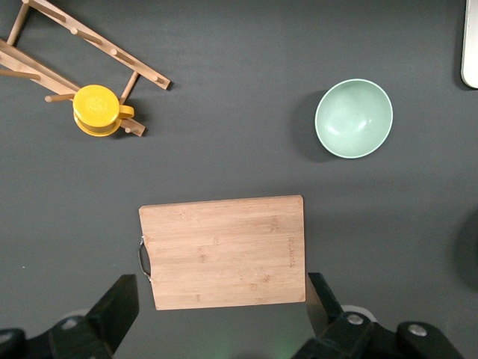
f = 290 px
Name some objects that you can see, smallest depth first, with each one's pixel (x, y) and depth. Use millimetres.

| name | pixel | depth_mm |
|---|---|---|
| yellow mug | [98, 111] | 451 |
| wooden mug rack | [20, 65] | 468 |
| light green bowl | [353, 119] | 542 |
| wooden cutting board | [238, 252] | 602 |

